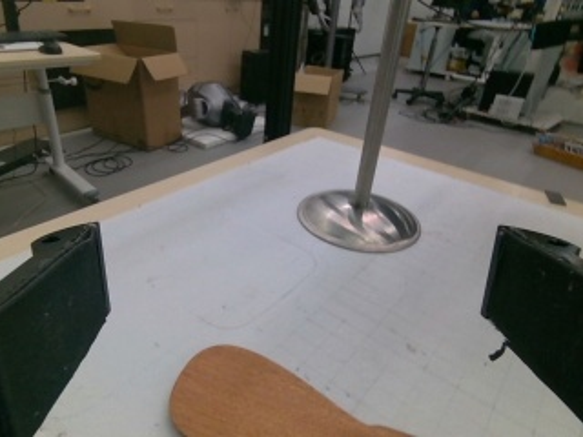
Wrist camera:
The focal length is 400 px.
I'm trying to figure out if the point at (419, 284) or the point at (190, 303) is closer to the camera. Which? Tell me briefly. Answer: The point at (190, 303), by the look of it.
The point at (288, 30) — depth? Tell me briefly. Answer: Maybe 137 centimetres.
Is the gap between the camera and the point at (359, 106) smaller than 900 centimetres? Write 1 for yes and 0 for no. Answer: 1
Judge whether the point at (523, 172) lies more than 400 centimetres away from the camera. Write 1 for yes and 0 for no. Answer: 0
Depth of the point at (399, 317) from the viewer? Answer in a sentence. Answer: It's roughly 35 centimetres from the lens.
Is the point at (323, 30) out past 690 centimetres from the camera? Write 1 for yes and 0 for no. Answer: 0
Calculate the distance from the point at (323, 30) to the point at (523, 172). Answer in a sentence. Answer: They're about 236 centimetres apart.
